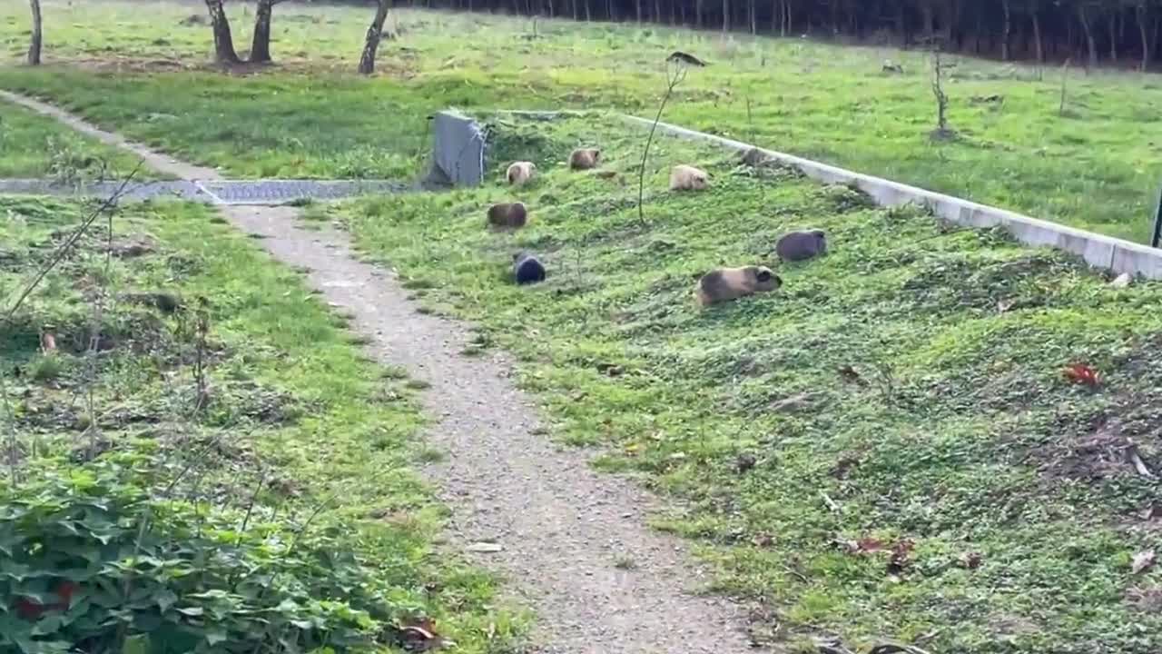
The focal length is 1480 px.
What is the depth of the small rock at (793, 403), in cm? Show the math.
Edges: (772, 409), (816, 398)
Real size ≈ 18.4 cm
Size in the image = sqrt((816 - 772)^2 + (409 - 398)^2) = 45 px
Depth = focal length * real size / size in the image = 1480 * 18.4 / 45 = 605.2 cm
